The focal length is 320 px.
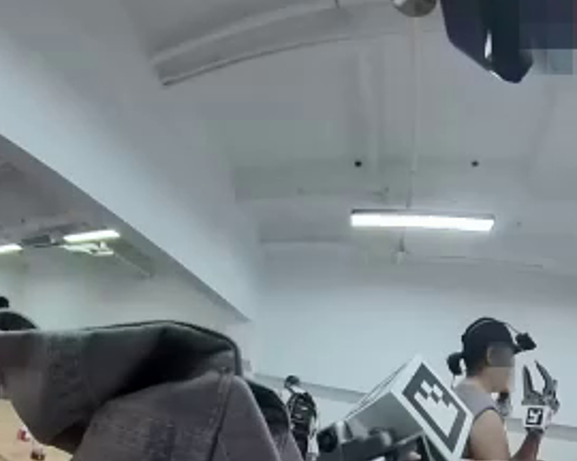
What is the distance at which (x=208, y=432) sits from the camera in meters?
0.09

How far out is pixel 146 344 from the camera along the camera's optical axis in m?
0.10

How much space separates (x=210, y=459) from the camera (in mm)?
86

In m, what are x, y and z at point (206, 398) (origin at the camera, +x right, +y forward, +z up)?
(-0.024, 0.095, -0.055)

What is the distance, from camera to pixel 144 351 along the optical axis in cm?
10.1

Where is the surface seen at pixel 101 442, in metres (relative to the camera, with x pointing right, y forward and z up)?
(-0.058, 0.080, -0.072)

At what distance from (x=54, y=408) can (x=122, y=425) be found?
0.103 feet

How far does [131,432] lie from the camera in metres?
0.08

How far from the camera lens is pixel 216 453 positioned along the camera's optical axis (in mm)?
88

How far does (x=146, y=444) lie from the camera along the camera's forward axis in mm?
83

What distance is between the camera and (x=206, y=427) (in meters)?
0.09

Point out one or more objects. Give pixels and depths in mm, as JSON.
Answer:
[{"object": "grey cloth", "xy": [135, 400], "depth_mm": 91}]
